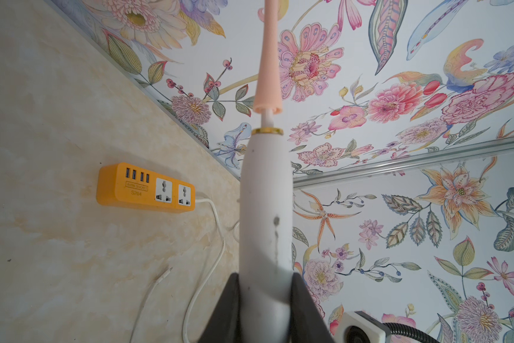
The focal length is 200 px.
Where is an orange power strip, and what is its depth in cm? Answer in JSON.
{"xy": [134, 187], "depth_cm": 26.7}
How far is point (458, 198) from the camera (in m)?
0.653
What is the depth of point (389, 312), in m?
0.597
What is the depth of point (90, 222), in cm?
23.8
